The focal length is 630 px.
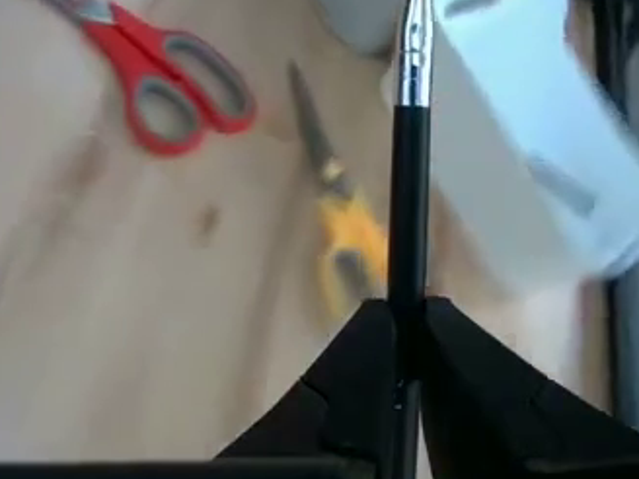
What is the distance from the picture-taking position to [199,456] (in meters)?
0.301

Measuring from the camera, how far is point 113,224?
32.5 centimetres

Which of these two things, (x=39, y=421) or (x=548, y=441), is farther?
(x=39, y=421)

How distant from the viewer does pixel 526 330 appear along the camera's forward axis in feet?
1.330

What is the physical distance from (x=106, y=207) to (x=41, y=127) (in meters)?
0.052

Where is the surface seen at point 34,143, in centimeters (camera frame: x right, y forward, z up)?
(-14.2, 32.4, 4.8)

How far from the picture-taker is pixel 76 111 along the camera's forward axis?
33.9 centimetres

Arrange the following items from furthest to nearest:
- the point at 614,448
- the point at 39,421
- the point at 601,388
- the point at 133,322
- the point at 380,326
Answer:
1. the point at 601,388
2. the point at 133,322
3. the point at 39,421
4. the point at 380,326
5. the point at 614,448

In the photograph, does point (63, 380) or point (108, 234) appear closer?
point (63, 380)

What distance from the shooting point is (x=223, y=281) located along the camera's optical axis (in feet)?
1.105

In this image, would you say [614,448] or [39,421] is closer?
[614,448]

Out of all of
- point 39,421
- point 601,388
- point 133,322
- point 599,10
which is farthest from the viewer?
point 599,10

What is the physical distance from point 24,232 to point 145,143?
77 mm

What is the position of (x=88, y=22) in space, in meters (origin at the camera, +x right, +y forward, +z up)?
(-0.127, 0.355, 0.120)

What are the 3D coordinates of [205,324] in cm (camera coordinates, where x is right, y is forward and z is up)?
(-5.7, 32.5, -4.2)

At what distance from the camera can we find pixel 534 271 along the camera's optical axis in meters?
0.373

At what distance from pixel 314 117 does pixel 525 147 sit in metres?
0.170

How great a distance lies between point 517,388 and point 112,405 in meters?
0.257

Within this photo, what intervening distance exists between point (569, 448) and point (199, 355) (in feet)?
0.899

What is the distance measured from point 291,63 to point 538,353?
245 mm

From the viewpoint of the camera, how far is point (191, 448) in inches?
11.83

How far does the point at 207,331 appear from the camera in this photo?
0.323m

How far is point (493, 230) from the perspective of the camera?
38.7cm
